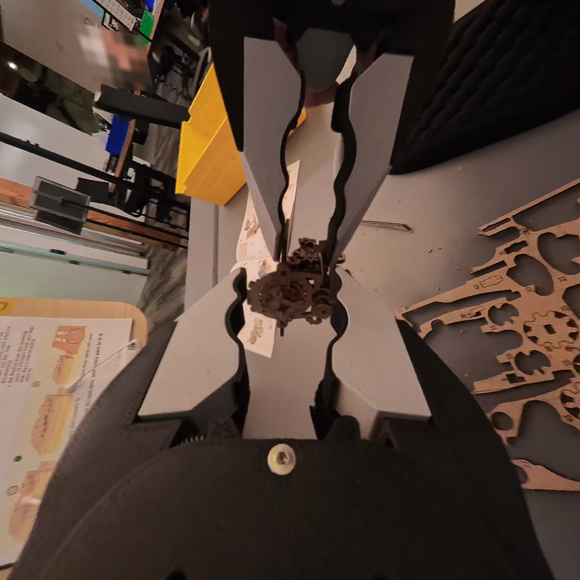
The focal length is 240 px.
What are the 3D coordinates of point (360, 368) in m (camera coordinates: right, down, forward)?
(0.021, 0.024, 0.074)

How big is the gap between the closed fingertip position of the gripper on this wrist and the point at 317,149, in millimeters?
282

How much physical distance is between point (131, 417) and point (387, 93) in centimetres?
15.2

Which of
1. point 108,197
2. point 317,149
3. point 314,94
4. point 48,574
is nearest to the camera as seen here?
point 48,574

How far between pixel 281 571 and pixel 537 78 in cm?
28.8

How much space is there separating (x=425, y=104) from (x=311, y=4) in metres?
0.189

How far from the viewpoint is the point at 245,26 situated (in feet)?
0.311

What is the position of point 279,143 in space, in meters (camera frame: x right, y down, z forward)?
(-0.005, -0.069, 0.115)

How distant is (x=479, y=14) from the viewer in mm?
204

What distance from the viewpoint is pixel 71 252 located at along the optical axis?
10.951 feet

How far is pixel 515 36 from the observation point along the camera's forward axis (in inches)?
7.16

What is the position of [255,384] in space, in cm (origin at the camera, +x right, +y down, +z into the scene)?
(-5.1, 14.0, 36.3)

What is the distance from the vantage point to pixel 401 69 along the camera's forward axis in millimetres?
103

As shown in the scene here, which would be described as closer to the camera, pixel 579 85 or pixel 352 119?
pixel 352 119

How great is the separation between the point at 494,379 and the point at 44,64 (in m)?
8.184

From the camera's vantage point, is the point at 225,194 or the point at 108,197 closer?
the point at 225,194

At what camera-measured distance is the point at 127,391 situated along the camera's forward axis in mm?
68

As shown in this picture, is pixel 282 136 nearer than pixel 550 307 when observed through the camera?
Yes

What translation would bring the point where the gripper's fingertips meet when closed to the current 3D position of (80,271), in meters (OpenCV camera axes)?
(-3.007, -0.253, 3.346)

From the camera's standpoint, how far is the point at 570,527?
0.446 feet

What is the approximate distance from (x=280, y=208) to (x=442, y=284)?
156mm

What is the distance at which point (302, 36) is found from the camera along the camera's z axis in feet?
0.360

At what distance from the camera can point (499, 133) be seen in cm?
18.9

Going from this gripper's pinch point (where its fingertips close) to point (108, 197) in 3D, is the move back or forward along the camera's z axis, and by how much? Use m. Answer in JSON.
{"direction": "forward", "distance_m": 2.507}

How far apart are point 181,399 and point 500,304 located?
0.689 feet

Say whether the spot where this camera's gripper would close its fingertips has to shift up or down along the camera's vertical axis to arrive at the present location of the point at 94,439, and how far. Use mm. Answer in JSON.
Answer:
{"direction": "down", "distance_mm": 50}

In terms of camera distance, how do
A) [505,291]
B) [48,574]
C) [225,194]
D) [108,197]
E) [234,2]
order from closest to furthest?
[48,574]
[234,2]
[505,291]
[225,194]
[108,197]
